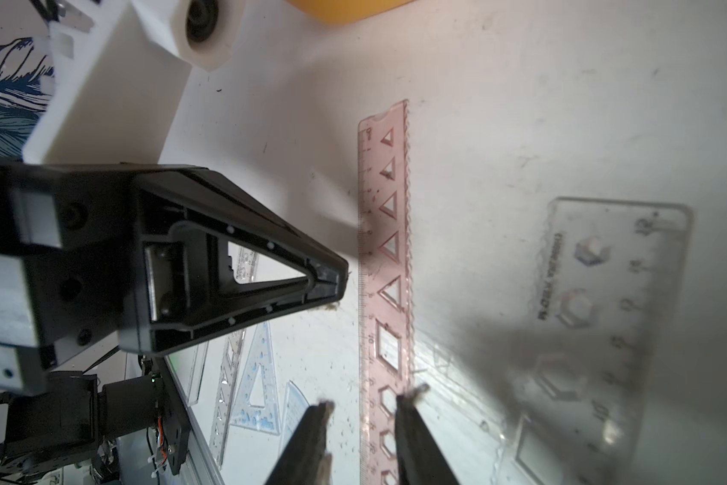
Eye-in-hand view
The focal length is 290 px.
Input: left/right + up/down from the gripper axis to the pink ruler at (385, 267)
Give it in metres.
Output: right: 0.013 m and up: 0.020 m
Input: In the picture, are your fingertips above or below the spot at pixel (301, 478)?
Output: above
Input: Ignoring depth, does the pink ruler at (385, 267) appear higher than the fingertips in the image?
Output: yes
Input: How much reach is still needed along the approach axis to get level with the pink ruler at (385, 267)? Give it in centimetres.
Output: 6.0 cm
